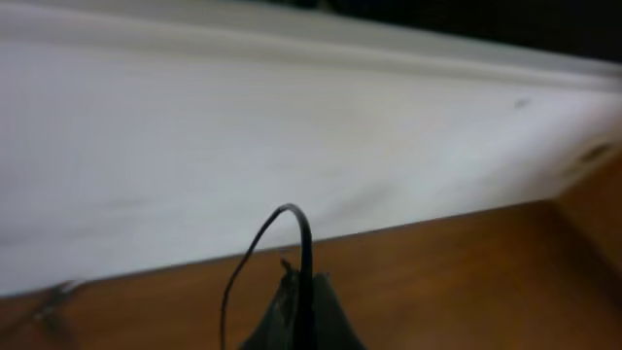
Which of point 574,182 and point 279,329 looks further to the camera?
point 574,182

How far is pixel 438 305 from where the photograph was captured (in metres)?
0.58

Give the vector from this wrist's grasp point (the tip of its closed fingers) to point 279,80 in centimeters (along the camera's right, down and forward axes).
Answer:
(-2.9, -12.2, 19.6)

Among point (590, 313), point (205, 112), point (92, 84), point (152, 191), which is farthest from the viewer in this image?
point (590, 313)

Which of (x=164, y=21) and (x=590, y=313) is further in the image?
(x=590, y=313)

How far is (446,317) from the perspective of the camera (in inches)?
22.52

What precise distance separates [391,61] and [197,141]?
0.707ft

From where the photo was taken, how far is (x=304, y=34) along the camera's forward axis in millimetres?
292

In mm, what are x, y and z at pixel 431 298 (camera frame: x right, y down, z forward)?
(225, 231, 588)

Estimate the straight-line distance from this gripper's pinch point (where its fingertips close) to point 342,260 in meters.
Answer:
0.51

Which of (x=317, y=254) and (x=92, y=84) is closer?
(x=92, y=84)

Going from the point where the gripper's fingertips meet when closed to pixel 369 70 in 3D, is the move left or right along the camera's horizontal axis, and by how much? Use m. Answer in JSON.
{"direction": "right", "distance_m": 0.060}

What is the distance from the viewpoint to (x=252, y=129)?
0.33 meters

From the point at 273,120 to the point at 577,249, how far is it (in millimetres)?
923

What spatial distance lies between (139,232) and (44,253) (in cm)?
10.1

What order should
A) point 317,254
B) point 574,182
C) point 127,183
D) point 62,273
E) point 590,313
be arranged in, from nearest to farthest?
1. point 127,183
2. point 62,273
3. point 317,254
4. point 590,313
5. point 574,182

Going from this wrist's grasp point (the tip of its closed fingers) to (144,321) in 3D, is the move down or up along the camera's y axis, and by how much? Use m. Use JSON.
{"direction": "down", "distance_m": 0.166}

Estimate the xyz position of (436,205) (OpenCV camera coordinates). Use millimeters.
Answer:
(269, 64, 676)

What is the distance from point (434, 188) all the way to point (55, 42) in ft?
1.90

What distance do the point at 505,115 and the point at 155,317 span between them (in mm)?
595

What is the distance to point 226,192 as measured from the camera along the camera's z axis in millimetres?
392

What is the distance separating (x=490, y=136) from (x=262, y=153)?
1.275ft

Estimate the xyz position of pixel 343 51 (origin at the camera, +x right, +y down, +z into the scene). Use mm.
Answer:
(31, -121, 307)

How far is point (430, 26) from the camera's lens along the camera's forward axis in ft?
1.25

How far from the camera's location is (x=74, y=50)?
21.3 centimetres

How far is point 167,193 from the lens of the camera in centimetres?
35.8

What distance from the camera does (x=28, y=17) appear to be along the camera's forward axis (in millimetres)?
198
